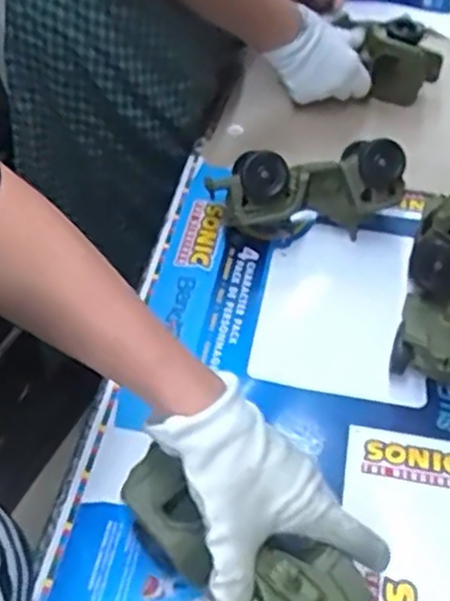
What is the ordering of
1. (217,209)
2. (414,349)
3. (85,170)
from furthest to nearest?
(85,170)
(217,209)
(414,349)

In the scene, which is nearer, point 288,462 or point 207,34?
point 288,462

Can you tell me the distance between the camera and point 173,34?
2.279ft

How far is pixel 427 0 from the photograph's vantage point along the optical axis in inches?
40.09

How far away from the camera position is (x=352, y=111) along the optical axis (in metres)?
0.817

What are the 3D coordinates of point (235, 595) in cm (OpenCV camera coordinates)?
(0.7, 17.8, 44.4)

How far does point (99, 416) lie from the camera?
589 millimetres

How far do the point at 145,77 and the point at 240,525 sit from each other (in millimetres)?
468

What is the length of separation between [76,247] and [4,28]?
387 millimetres

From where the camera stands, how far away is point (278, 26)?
69.7 centimetres

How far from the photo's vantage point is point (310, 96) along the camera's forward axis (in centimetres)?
82.9

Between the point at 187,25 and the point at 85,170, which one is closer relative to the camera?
the point at 187,25

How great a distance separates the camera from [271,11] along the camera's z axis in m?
0.686

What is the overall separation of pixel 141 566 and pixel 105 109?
0.452m

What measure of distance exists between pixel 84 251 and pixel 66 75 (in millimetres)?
361

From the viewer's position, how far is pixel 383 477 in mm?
555

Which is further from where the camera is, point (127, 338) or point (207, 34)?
point (207, 34)

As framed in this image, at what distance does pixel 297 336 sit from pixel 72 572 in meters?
0.294

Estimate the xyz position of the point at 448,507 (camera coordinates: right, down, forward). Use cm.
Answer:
(16.9, 15.6, 54.3)

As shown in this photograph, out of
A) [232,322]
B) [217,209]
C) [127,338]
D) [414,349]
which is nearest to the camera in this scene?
[127,338]

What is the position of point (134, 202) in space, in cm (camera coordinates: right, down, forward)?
(-10.7, -11.6, 84.8)

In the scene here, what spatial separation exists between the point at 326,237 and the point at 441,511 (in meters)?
0.286

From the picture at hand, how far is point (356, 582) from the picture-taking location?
17.69 inches
